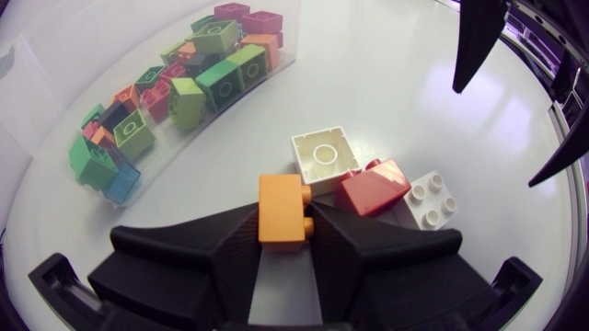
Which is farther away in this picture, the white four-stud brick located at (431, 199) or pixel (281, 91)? The more distant is pixel (281, 91).
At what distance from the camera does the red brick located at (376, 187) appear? Looks like 8.9 centimetres.
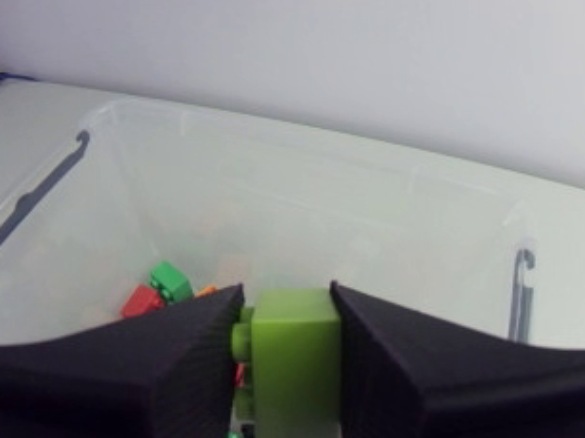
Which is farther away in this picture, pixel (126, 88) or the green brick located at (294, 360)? The more distant is pixel (126, 88).
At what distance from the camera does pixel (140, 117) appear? Looks like 26.6 centimetres.
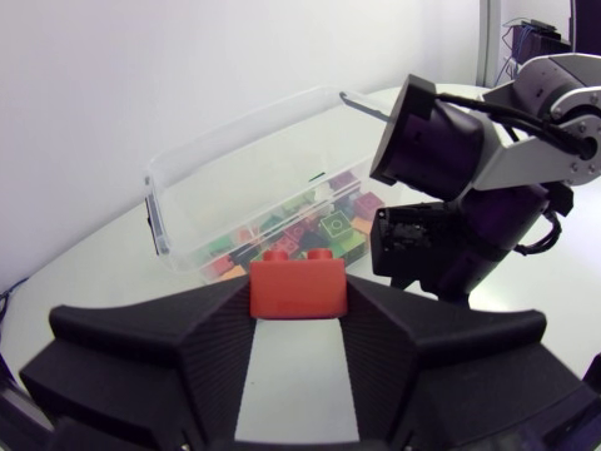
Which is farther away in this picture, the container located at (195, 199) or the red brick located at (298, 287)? The more distant is the container.
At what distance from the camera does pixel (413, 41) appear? Looks like 75.4 centimetres.
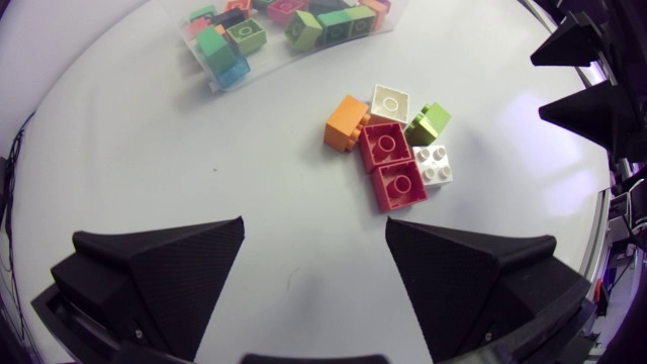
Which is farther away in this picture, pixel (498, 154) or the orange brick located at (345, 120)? The more distant is pixel (498, 154).
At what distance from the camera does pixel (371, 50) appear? Looks like 22.5 centimetres.
